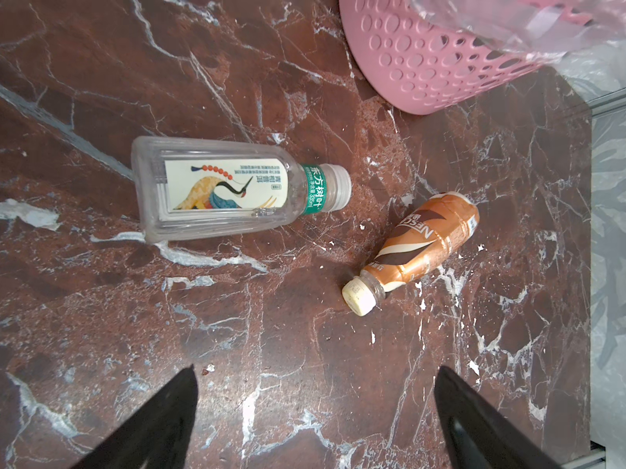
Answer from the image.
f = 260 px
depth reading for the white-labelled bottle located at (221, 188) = 16 centimeters
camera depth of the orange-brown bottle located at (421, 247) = 26 centimeters
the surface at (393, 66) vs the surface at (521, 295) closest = The surface at (393, 66)
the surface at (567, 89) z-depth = 56 centimeters
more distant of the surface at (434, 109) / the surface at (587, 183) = The surface at (587, 183)
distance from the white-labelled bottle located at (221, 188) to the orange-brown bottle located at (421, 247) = 19 centimeters
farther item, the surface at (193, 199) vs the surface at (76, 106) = The surface at (76, 106)
